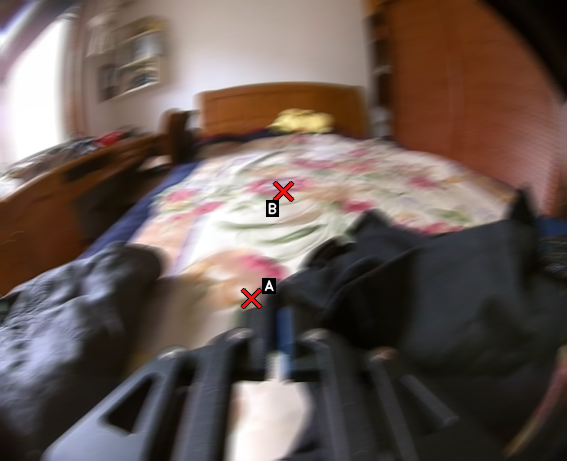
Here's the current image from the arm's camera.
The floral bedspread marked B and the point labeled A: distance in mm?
382 mm.

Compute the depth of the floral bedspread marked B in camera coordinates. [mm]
588 mm.

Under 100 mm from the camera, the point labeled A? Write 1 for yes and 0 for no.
0

